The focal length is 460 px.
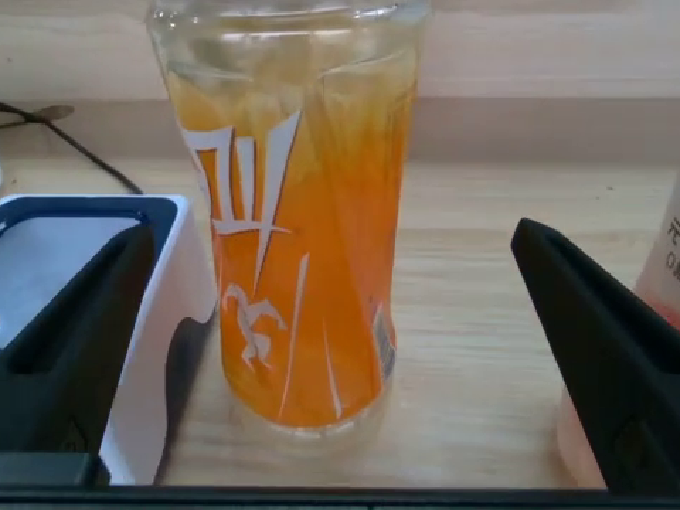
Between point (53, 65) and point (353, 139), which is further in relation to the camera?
point (53, 65)

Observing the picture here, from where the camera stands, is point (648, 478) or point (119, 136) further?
point (119, 136)

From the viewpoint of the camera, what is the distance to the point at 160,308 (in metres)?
0.166

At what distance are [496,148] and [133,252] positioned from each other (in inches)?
13.18

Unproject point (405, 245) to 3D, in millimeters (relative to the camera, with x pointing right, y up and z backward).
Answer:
(40, 6, -286)

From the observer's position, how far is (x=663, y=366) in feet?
0.280

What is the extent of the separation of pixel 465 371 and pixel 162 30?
18.4 centimetres

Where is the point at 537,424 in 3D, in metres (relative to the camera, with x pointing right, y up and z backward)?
(0.081, -0.070, -0.196)

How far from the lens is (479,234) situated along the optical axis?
293mm

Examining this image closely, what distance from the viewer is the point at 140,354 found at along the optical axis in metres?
0.151

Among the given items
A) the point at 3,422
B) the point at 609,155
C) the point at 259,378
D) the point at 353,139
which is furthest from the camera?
the point at 609,155

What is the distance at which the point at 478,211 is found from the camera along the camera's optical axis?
312mm

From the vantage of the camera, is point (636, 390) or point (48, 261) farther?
point (48, 261)

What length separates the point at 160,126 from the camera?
0.432 m

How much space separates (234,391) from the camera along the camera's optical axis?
0.176 meters

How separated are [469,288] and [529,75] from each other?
0.280m

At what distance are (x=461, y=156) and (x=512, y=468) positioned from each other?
0.246 m

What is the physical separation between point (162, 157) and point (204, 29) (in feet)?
1.071

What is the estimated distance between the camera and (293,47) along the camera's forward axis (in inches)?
3.41

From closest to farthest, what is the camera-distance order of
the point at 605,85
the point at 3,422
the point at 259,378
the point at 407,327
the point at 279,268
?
the point at 3,422, the point at 279,268, the point at 259,378, the point at 407,327, the point at 605,85

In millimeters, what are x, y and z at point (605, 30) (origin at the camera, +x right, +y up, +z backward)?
(228, 194, -414)

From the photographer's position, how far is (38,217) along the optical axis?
0.192 metres

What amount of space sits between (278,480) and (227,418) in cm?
3.5
